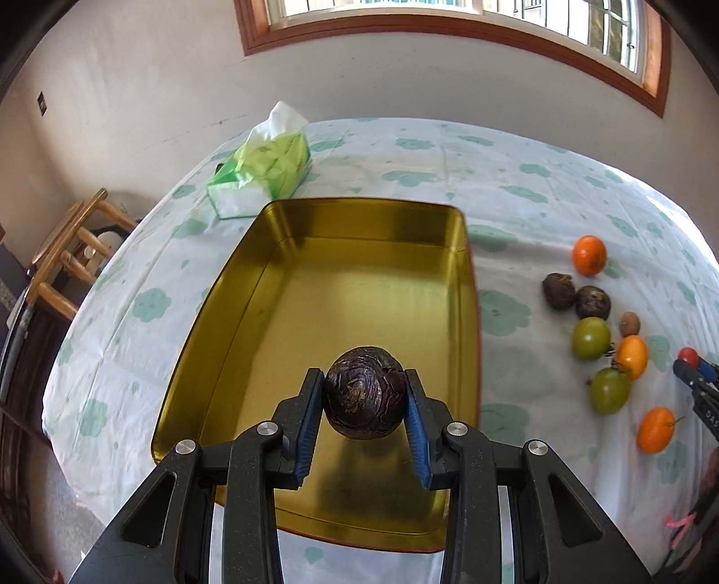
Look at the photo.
**Give me the depth of the gold tin tray at (234, 288). [millimetres]**
199 mm.

**Quick one: depth of the spot at (589, 389) in millimetres?**
156 mm.

**Report the depth value at the dark purple wrinkled fruit at (365, 391). [millimetres]**
106 mm.

**Tell me the distance from the viewpoint to the green tissue pack at (263, 173). [millimetres]**
274 mm.

**Tell me how far into the scene the spot at (390, 173) sits, measured from the camera. [millimetres]**
338 mm.

**From the camera's point of view, is the spot at (495, 306) more than 160 mm away?**
Yes.

